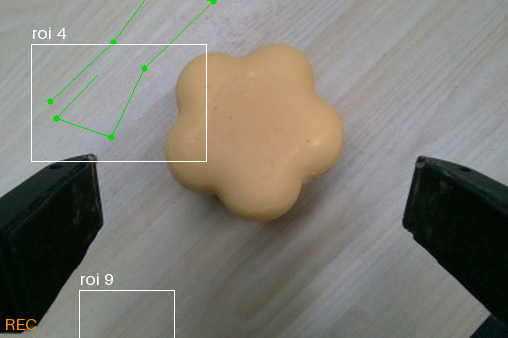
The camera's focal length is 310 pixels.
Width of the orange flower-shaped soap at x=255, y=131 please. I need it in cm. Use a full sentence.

The orange flower-shaped soap at x=255, y=131 is roughly 6.2 centimeters across.

